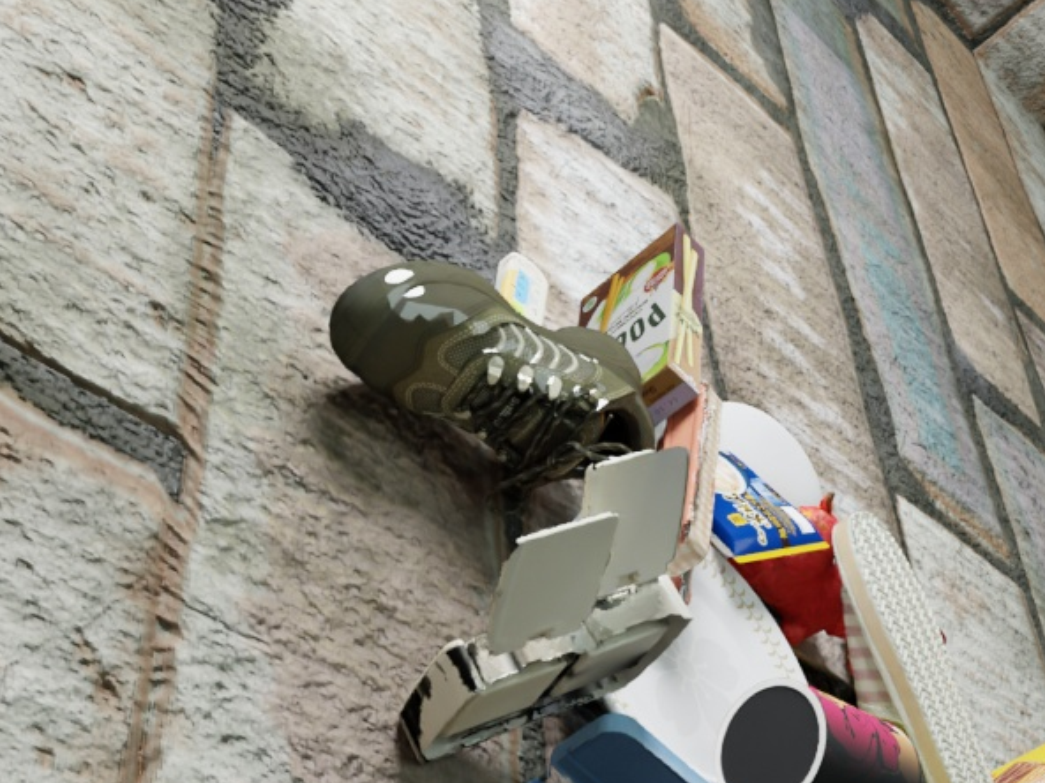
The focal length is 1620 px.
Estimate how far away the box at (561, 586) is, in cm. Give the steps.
Opposite edges: (688, 458), (405, 742)
Real size across the view ≈ 20.3 cm
Size in pixels = √((688 − 405)² + (742 − 458)²) = 401 px
Distance from the camera = focal length × real size ÷ size in pixels = 1620 × 20.3 ÷ 401 = 82.0 cm
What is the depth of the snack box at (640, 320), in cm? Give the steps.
Opposite edges: (610, 275), (699, 394)
Real size across the view ≈ 10.7 cm
Size in pixels = √((699 − 610)² + (394 − 275)²) = 149 px
Distance from the camera = focal length × real size ÷ size in pixels = 1620 × 10.7 ÷ 149 = 116.3 cm
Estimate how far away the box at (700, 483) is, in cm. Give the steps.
Opposite edges: (702, 391), (689, 600)
Real size across the view ≈ 13.7 cm
Size in pixels = √((702 − 689)² + (600 − 391)²) = 209 px
Distance from the camera = focal length × real size ÷ size in pixels = 1620 × 13.7 ÷ 209 = 106.2 cm
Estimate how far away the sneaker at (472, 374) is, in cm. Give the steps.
Opposite edges: (371, 271), (621, 455)
Real size across the view ≈ 18.6 cm
Size in pixels = √((621 − 371)² + (455 − 271)²) = 310 px
Distance from the camera = focal length × real size ÷ size in pixels = 1620 × 18.6 ÷ 310 = 97.2 cm
